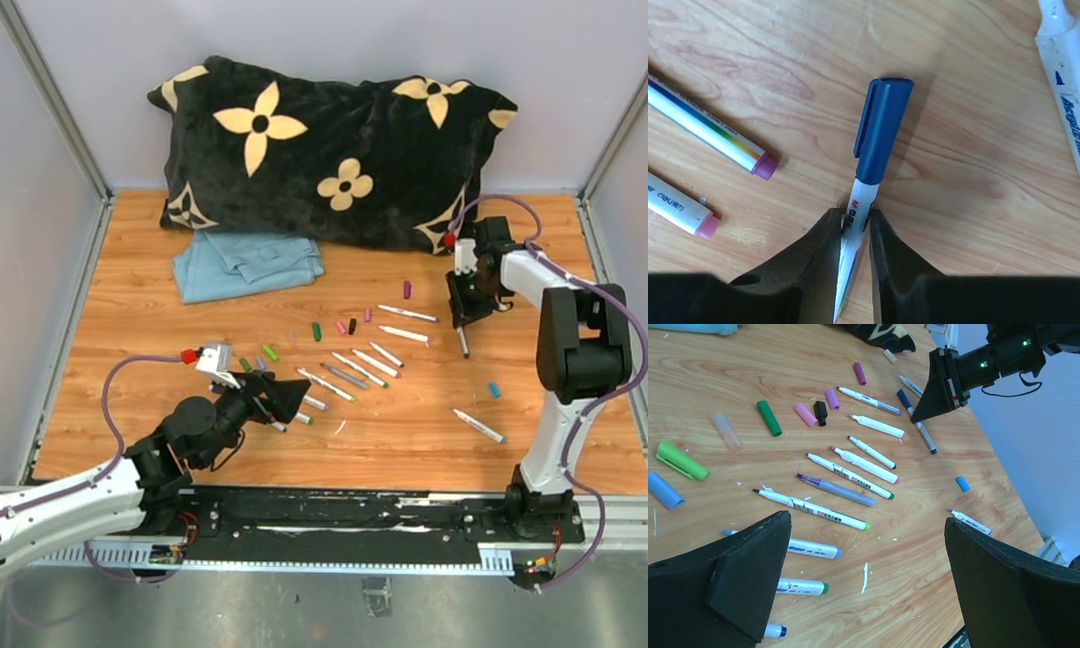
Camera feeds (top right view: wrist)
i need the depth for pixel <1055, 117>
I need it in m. 0.117
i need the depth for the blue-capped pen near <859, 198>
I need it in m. 0.135
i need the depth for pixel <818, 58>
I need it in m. 0.120
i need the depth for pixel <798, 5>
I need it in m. 0.113
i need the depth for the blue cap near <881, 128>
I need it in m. 0.118
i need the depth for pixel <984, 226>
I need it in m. 0.143
